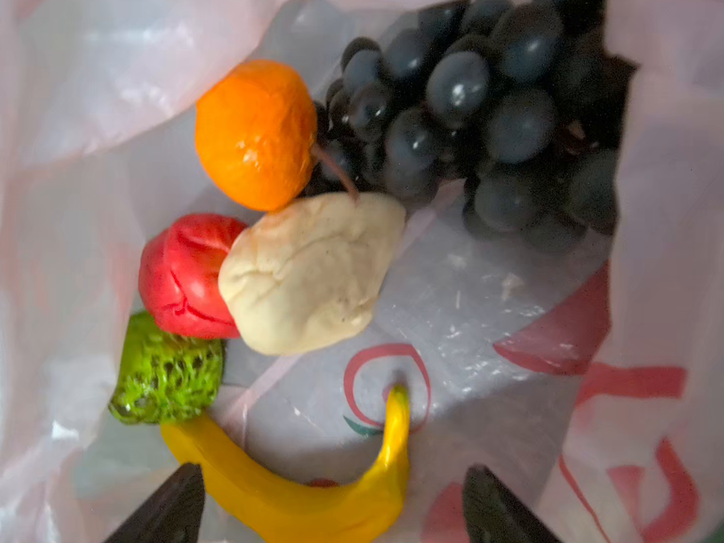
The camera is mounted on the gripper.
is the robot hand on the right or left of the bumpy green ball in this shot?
right
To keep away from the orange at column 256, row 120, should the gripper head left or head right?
right
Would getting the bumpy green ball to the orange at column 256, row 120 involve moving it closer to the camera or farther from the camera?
closer
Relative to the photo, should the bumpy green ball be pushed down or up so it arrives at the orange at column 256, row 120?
up
